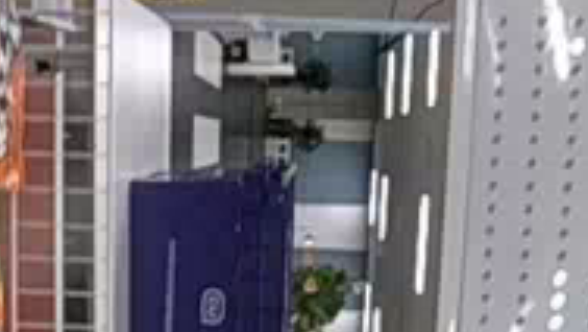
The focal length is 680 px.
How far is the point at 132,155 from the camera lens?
136.6 cm

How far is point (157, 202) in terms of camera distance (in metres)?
1.351

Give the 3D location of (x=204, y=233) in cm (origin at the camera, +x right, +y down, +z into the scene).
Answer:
(-18.1, 13.5, 134.4)

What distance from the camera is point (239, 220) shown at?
1.333 meters

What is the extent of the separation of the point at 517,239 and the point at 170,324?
0.998 meters

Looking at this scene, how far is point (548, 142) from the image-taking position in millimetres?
496

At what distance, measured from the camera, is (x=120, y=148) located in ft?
4.267

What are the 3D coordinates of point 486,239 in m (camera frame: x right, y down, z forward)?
(0.135, 0.053, 0.497)

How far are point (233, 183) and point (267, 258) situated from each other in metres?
0.163

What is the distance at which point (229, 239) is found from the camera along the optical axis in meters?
1.338

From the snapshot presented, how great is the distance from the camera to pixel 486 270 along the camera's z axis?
0.499 metres

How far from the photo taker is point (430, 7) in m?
2.247

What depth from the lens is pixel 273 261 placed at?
4.368 ft

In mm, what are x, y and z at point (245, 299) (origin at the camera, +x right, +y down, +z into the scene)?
(-99, 267, 1342)
